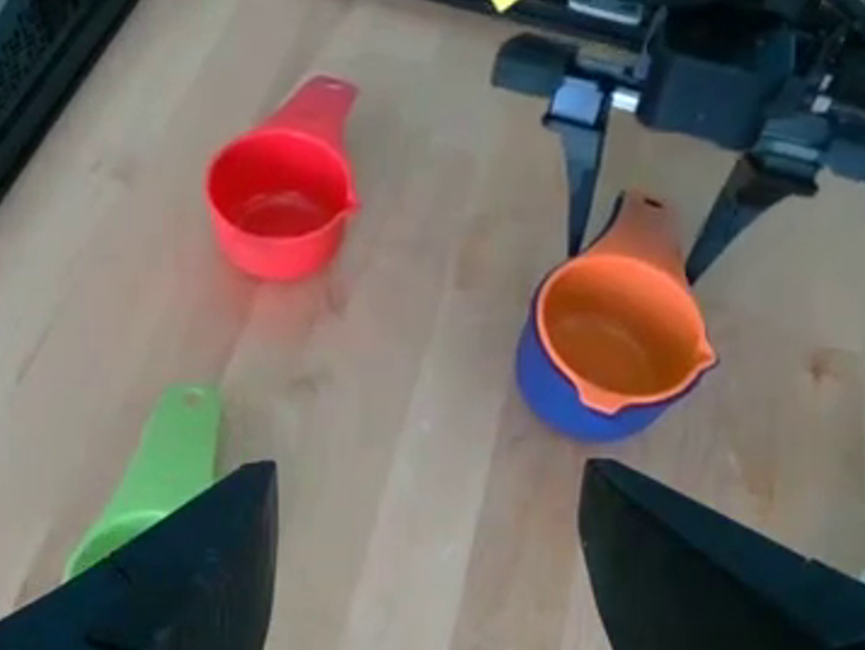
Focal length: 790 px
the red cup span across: 0.075 metres
